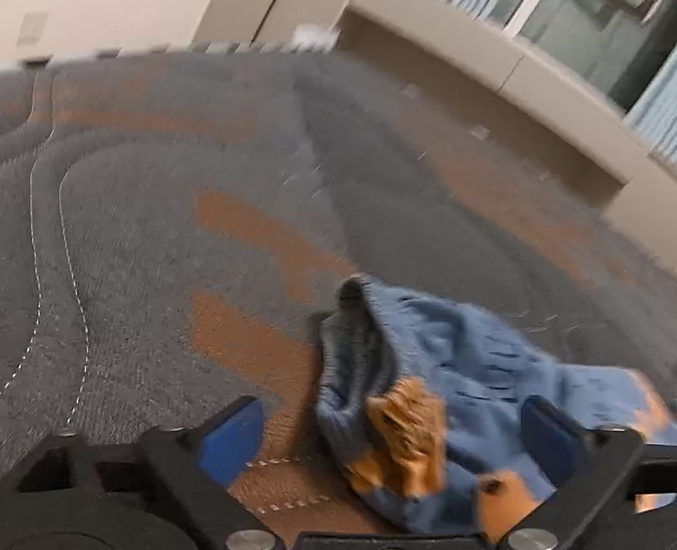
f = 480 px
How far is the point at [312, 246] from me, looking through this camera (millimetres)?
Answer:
approx. 299 millimetres
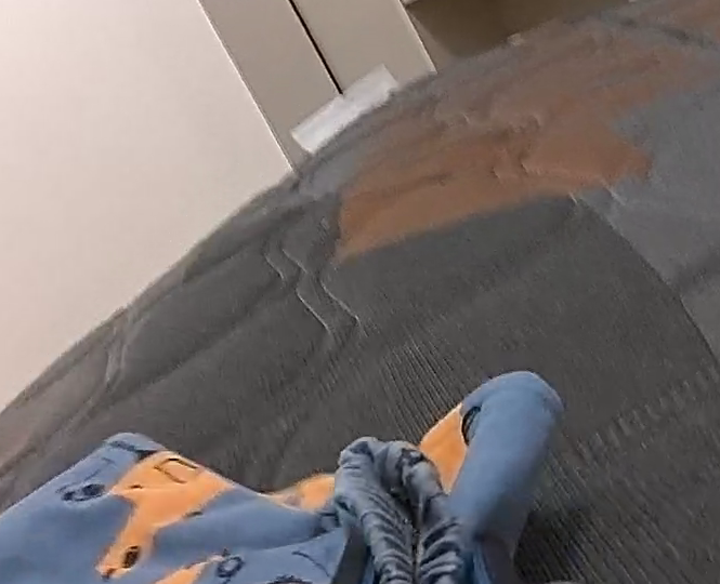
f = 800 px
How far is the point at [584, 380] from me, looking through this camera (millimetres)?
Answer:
approx. 289 millimetres
